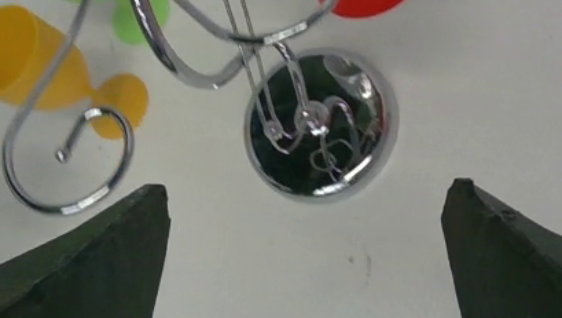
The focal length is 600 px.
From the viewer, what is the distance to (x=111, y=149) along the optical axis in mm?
650

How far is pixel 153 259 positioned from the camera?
138mm

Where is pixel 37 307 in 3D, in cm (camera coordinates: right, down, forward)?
(-3.2, 2.0, 8.2)

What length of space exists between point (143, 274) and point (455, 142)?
42.5cm

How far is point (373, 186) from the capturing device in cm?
53.1

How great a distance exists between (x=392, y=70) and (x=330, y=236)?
0.163m

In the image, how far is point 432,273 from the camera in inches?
19.50

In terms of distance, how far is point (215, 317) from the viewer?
22.05 inches

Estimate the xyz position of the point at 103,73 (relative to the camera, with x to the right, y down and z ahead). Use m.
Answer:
(-0.200, -0.098, 0.679)

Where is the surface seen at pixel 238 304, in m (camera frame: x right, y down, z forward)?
(-0.038, 0.132, 0.554)

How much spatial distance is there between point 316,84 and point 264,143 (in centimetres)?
7.4

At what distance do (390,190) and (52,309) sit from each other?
0.457 meters

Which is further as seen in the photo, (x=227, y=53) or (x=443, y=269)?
(x=227, y=53)

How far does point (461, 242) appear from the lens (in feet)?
0.438

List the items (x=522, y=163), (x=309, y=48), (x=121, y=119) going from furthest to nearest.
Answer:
(x=121, y=119), (x=309, y=48), (x=522, y=163)

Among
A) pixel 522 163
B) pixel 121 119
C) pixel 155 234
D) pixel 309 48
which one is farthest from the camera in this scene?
pixel 121 119

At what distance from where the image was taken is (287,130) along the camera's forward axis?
1.822 ft

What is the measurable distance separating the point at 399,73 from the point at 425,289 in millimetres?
195

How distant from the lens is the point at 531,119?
49.1 cm

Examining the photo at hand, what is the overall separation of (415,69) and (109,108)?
1.086ft

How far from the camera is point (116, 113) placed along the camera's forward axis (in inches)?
25.53

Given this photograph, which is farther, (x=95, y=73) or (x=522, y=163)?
(x=95, y=73)
